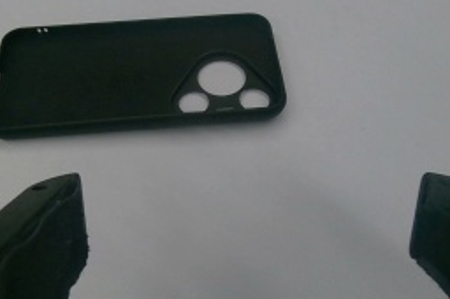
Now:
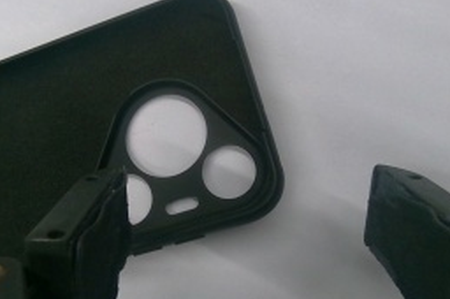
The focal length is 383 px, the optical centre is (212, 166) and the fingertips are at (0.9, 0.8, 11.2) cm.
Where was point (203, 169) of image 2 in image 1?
[240, 96]
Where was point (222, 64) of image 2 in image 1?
[260, 50]
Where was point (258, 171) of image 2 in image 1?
[271, 101]
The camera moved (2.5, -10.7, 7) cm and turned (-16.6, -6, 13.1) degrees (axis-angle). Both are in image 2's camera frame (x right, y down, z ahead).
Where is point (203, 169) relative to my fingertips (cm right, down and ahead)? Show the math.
In image 1: (240, 96)
Lens distortion: small
Without the rotation = (240, 96) rotated by (16.6, 6, -13.1) degrees = (253, -40)
Parallax in y = -40 - 169 = -209 px
Pixels from centre = -40 - 166 = -206 px
Depth = (focal length * move down - pixels from centre * move ahead) / parallax = (383 * (-10.7) - (-206) * 7) / (-209) = (-4098.1 - (-1442)) / (-209) = -2656.1 / (-209) = 12.7 cm
Right of the camera = (x - centre x) * depth / focal length = (203 - 212) * 12.7 / 383 = -0.3 cm
Down from the camera = (y - centre y) * depth / focal length = (169 - 166) * 12.7 / 383 = 0.1 cm
Offset = (right, down, depth) - fingertips = (-0.3, 0.1, 12.7) - (0.9, 0.8, 11.2) = (-1.2, -0.7, 1.5) cm
Would closing now pinch that exact spot? no
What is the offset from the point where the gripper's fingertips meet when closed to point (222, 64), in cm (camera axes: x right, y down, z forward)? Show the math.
In image 1: (260, 50)
Lens distortion: small
Without the rotation = (260, 50) rotated by (16.6, 6, -13.1) degrees = (265, -104)
Parallax in y = -104 - 64 = -168 px
Pixels from centre = -104 - 166 = -270 px
Depth = (focal length * move down - pixels from centre * move ahead) / parallax = (383 * (-10.7) - (-270) * 7) / (-168) = (-4098.1 - (-1890)) / (-168) = -2208.1 / (-168) = 13.1 cm
Right of the camera = (x - centre x) * depth / focal length = (222 - 212) * 13.1 / 383 = 0.3 cm
Down from the camera = (y - centre y) * depth / focal length = (64 - 166) * 13.1 / 383 = -3.5 cm
Offset = (right, down, depth) - fingertips = (0.3, -3.5, 13.1) - (0.9, 0.8, 11.2) = (-0.6, -4.3, 1.9) cm
Would closing now pinch that exact spot? no
